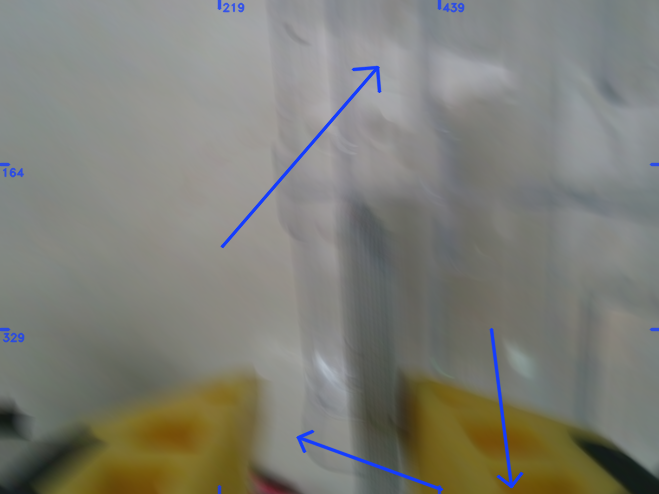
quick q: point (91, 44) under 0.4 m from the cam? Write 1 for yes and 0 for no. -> 1
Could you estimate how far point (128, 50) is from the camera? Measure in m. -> 0.163
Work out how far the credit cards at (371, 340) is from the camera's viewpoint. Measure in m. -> 0.086
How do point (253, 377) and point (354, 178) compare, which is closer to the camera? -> point (253, 377)
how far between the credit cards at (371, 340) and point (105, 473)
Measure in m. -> 0.052
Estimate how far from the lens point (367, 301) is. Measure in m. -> 0.086
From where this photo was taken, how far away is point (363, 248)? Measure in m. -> 0.084
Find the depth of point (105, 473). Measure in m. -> 0.058
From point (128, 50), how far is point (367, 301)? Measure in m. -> 0.149
